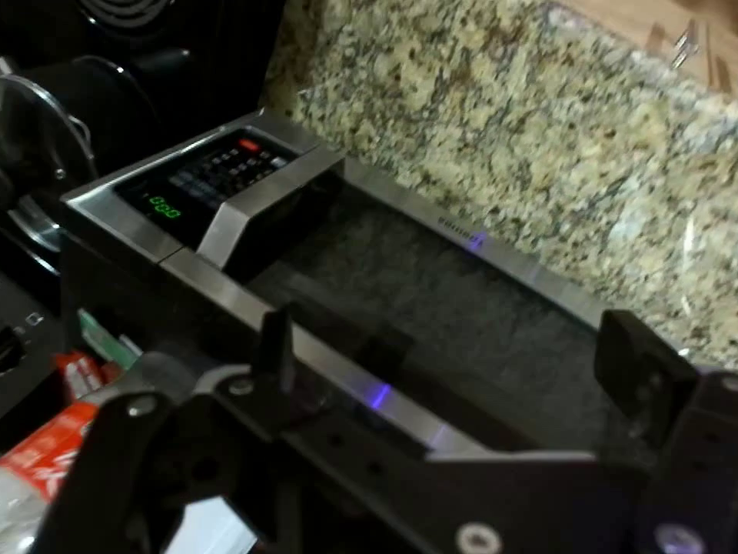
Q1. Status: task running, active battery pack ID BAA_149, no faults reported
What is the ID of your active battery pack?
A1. BAA_149

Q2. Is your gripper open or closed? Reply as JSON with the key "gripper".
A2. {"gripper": "open"}

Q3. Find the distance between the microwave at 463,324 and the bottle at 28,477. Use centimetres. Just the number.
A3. 31.6

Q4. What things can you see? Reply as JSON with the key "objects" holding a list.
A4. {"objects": ["microwave", "speckled stone surface", "plastic bottle with a red-orange label", "clear rounded item with a shiny rim", "black gripper"]}

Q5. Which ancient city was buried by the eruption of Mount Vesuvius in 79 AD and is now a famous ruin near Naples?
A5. Pompeii

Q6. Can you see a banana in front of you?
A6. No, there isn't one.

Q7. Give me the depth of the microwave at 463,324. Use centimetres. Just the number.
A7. 46.2

